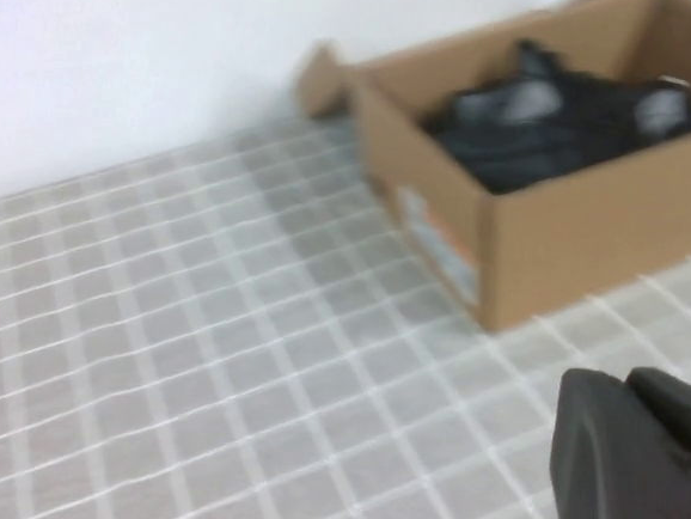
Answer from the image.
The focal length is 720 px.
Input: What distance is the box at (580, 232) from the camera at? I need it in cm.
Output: Approx. 51.0 cm
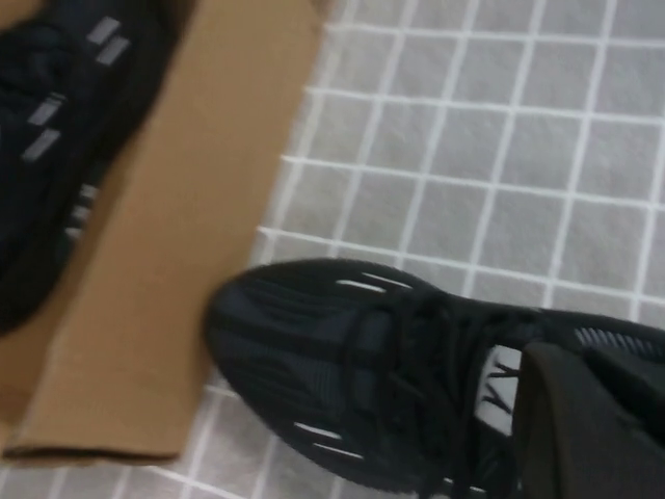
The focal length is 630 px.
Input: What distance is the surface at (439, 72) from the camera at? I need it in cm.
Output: Approx. 36.5 cm
